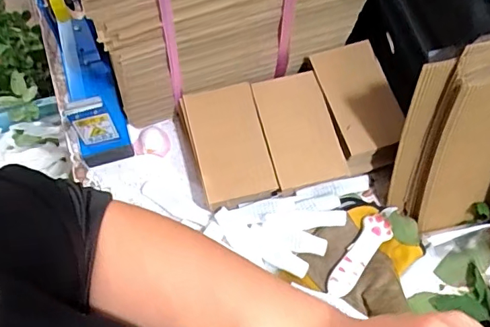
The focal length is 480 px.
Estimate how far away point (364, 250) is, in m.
0.54
